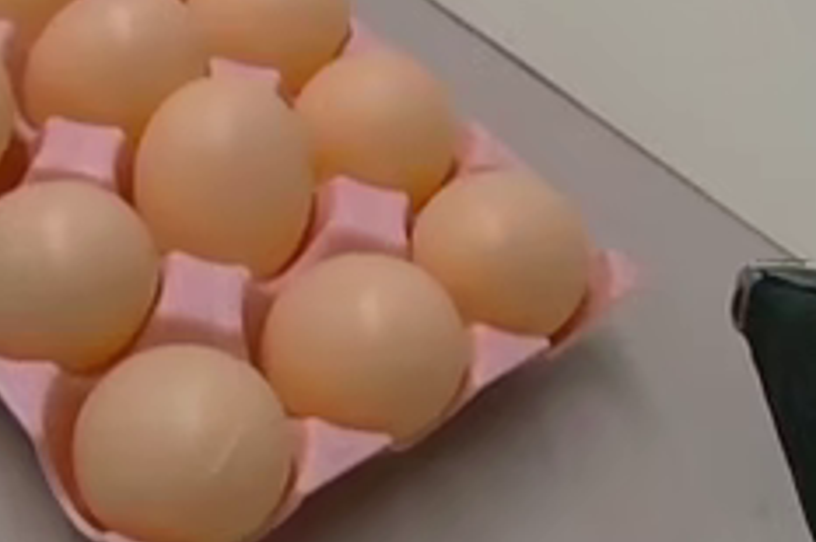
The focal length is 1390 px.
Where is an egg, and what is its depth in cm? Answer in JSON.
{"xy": [180, 435], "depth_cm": 23.7}
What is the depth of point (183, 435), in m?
0.237
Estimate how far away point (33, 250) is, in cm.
26.3
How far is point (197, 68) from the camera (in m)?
0.316
